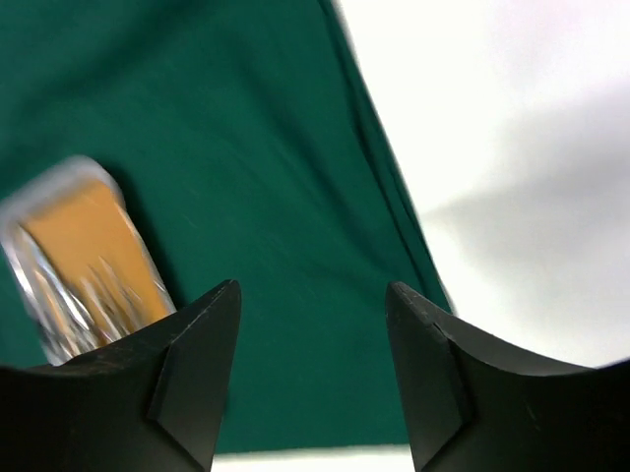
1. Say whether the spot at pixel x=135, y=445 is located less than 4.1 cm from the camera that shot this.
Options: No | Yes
No
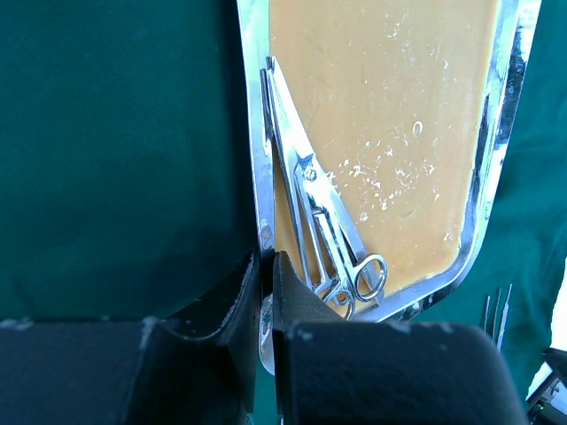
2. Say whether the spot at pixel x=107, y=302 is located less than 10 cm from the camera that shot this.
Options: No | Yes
No
